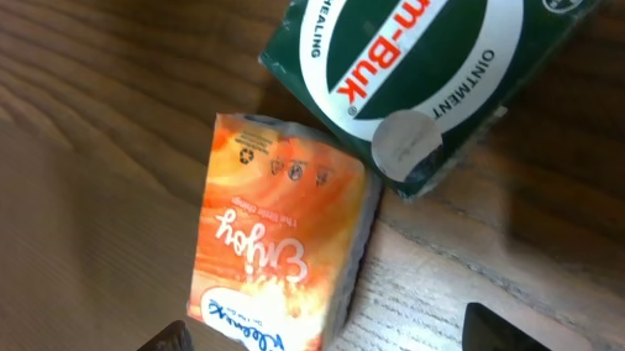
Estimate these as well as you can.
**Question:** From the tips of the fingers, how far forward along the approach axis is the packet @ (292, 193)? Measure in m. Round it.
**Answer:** 0.03m

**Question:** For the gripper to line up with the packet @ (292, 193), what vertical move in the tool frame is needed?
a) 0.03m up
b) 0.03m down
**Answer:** a) 0.03m up

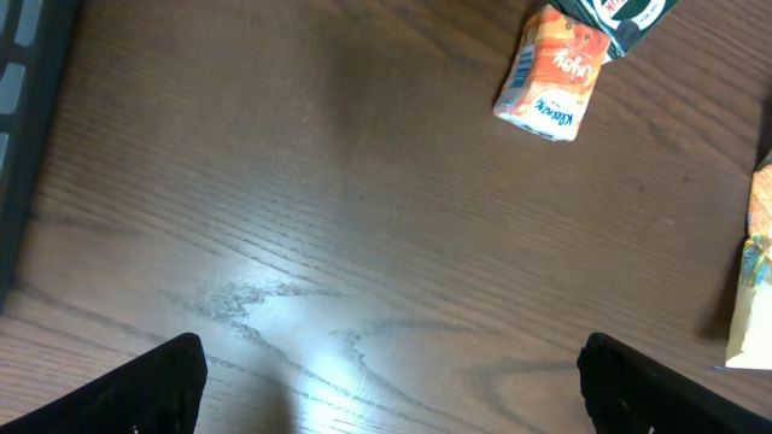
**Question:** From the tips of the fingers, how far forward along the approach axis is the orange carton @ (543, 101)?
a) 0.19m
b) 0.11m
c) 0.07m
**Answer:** a) 0.19m

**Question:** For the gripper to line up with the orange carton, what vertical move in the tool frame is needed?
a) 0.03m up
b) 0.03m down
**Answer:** a) 0.03m up

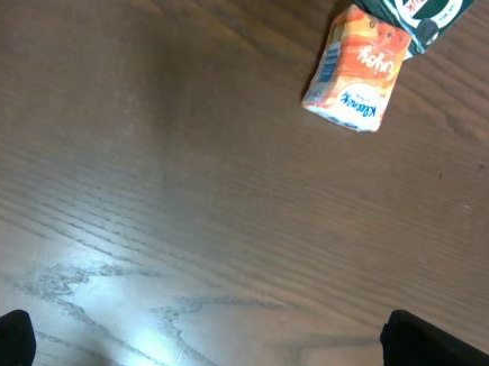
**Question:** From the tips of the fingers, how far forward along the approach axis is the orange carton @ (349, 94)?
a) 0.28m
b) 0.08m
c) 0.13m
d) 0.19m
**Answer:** d) 0.19m

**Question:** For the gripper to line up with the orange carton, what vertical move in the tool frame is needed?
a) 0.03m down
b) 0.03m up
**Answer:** b) 0.03m up

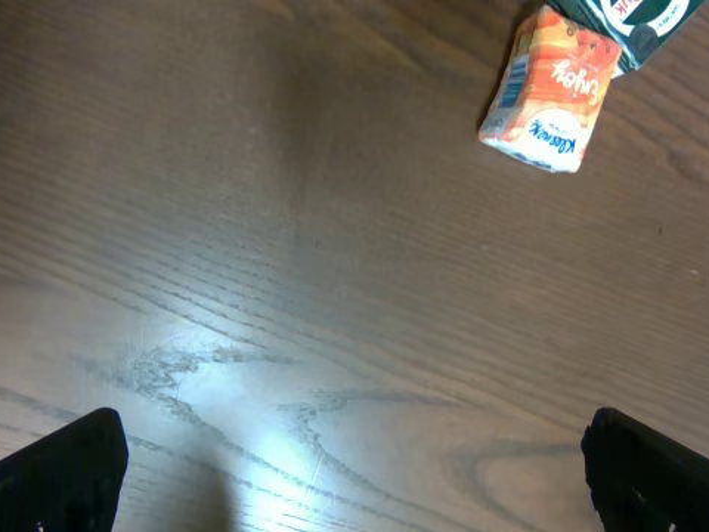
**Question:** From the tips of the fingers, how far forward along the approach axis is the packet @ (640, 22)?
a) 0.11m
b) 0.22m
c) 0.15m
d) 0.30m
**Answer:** b) 0.22m

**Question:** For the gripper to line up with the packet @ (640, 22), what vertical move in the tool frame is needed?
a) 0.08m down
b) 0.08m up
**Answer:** b) 0.08m up

